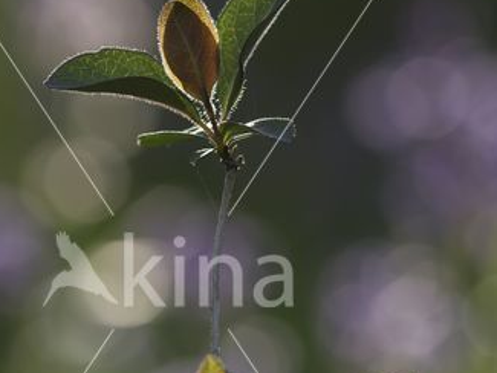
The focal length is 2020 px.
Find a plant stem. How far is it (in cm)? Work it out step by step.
Location: (216, 263)
Opposite edges: (211, 352), (228, 164)
Size in the image = √((228 − 211)² + (352 − 164)²) = 189 px
True size ≈ 3.1 cm
Depth = focal length × true size ÷ size in the image = 2020 × 3.1 ÷ 189 = 33.1 cm
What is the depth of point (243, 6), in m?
0.38
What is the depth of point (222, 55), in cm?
38.2
